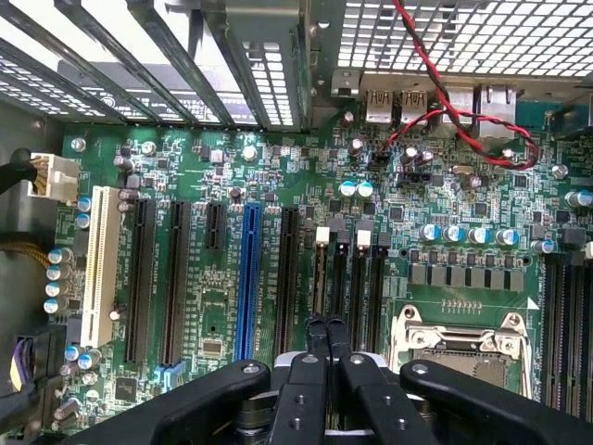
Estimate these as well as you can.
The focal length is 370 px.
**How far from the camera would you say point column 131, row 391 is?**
About 20.3 centimetres.

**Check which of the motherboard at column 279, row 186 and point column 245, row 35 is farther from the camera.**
The motherboard at column 279, row 186.

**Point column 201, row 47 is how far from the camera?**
About 22.5 centimetres.

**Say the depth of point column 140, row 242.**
About 19.8 centimetres.

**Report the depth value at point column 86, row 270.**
About 19.1 centimetres.

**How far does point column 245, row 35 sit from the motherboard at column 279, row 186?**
About 10.3 centimetres.

